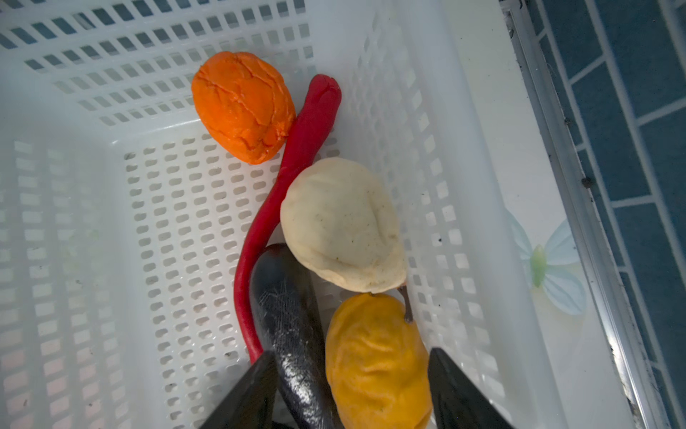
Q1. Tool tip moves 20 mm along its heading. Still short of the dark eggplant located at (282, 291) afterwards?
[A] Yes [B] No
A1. A

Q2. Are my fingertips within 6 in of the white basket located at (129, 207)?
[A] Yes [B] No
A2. B

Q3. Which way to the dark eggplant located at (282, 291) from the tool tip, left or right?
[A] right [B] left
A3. B

